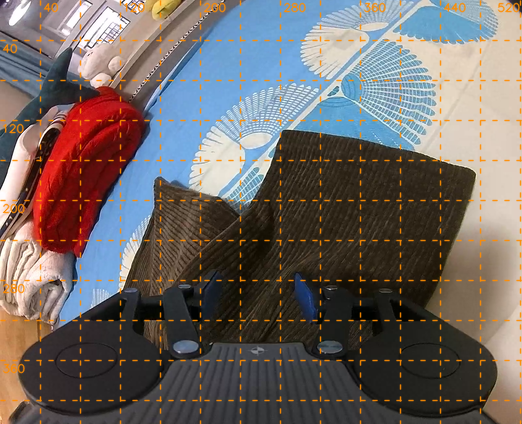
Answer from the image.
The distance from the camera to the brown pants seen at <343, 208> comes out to 24 cm.
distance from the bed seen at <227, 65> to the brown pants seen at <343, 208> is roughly 47 cm
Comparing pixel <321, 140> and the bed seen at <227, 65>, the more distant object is the bed seen at <227, 65>.
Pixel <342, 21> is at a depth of 33 cm.
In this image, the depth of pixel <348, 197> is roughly 24 cm.
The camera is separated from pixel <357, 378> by 4 cm.
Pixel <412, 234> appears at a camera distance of 19 cm.
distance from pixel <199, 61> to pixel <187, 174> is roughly 43 cm
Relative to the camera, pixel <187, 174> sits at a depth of 44 cm.
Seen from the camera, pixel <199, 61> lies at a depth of 61 cm.
